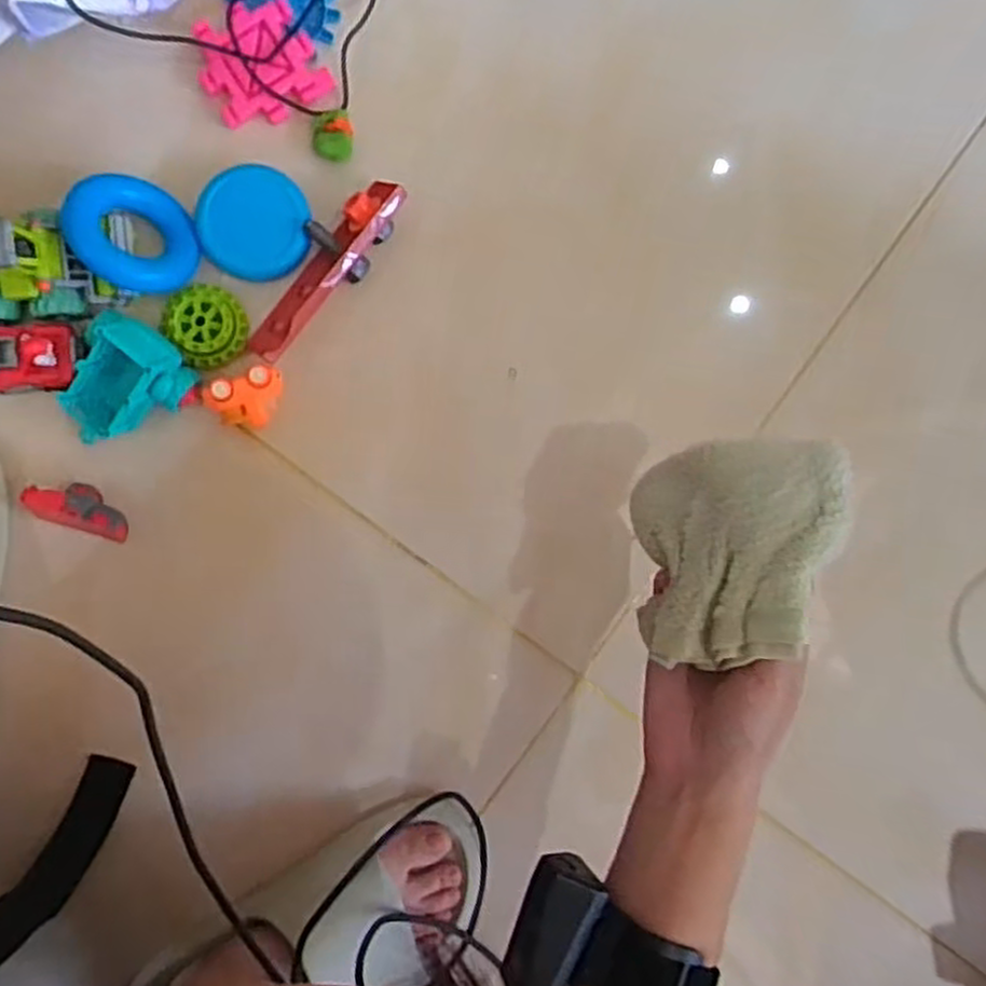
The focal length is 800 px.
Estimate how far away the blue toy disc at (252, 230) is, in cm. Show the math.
Endpoints: (251, 163), (251, 282)
Actual size ≈ 8.3 cm
Apparent size = 282 - 163 = 119 px
Depth = focal length * actual size / apparent size = 800 * 8.3 / 119 = 55.8 cm
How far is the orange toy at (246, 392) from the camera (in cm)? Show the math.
Endpoints: (199, 395), (281, 395)
Actual size ≈ 5.6 cm
Apparent size = 281 - 199 = 82 px
Depth = focal length * actual size / apparent size = 800 * 5.6 / 82 = 54.6 cm
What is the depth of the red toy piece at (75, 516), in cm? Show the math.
Endpoints: (20, 493), (129, 526)
Actual size ≈ 7.8 cm
Apparent size = sqrt((129 - 20)^2 + (526 - 493)^2) = 114 px
Depth = focal length * actual size / apparent size = 800 * 7.8 / 114 = 54.7 cm
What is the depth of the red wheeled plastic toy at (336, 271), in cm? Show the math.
Endpoints: (395, 183), (265, 361)
Actual size ≈ 15.4 cm
Apparent size = sqrt((395 - 265)^2 + (361 - 183)^2) = 220 px
Depth = focal length * actual size / apparent size = 800 * 15.4 / 220 = 56.0 cm
